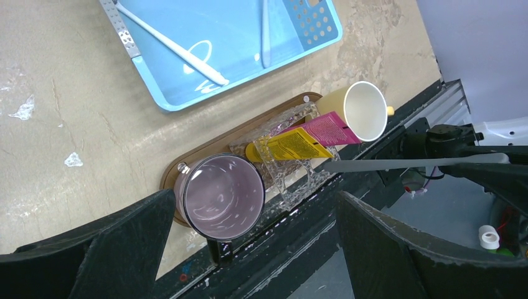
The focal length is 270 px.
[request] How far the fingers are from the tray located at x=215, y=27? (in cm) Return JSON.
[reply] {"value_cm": 33.1}
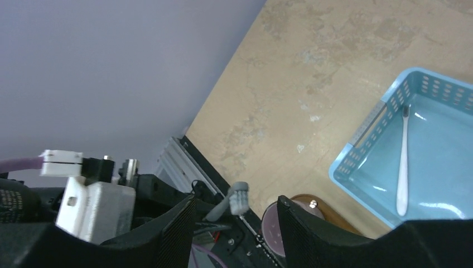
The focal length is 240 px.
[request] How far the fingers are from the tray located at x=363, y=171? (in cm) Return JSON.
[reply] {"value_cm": 36.7}
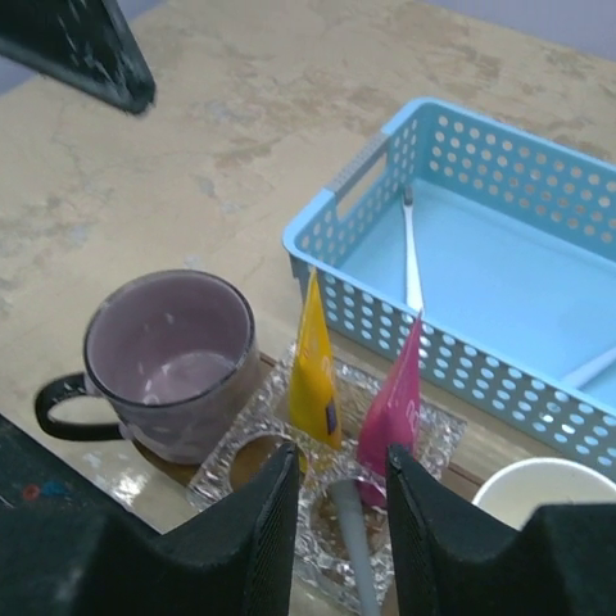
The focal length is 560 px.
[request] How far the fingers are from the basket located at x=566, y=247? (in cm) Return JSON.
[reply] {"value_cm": 40.5}
